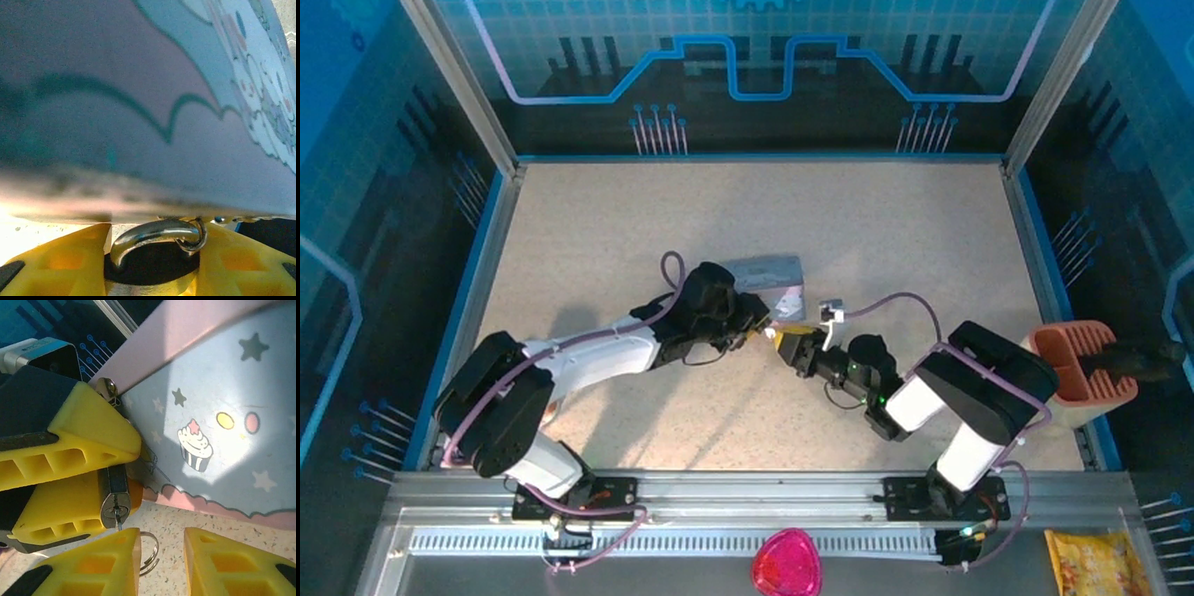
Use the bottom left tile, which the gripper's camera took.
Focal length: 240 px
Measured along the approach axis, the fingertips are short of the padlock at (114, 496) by 10 millimeters.
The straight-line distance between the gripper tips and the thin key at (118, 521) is 25 millimeters.
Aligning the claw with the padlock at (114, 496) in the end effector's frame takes 19 millimeters to the left and 13 millimeters up.
